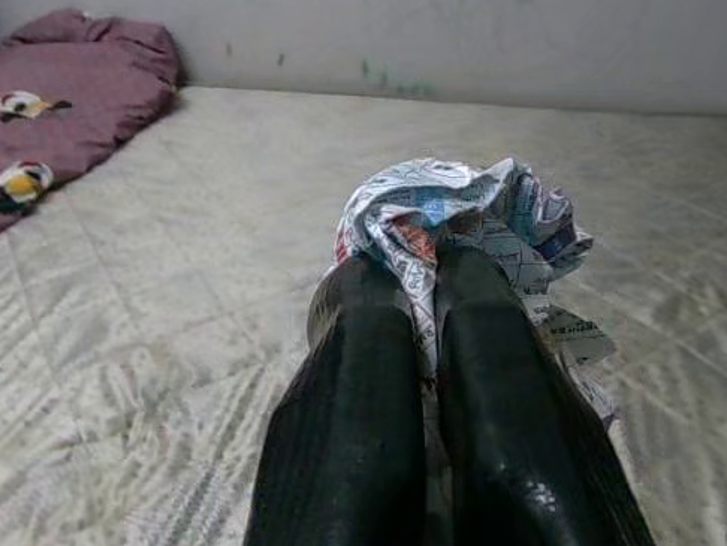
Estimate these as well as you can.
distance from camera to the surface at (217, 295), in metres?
approx. 0.735 m
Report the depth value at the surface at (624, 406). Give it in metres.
approx. 0.585 m
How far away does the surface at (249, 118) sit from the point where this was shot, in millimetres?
approx. 1182 mm
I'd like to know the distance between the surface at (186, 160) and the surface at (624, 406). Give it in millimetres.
approx. 776 mm
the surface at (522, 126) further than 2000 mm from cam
nope
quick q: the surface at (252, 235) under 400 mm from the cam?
nope
